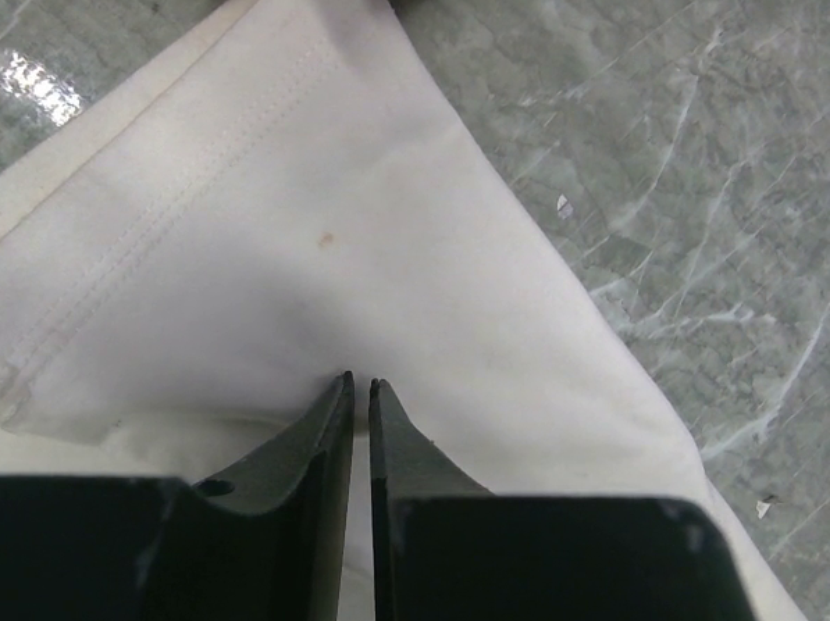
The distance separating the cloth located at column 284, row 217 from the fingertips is 2.0in.
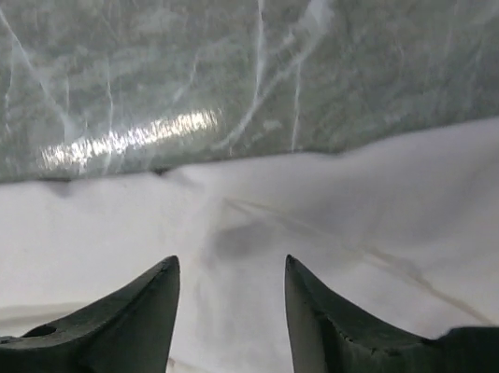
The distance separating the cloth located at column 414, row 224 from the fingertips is 4.1in.
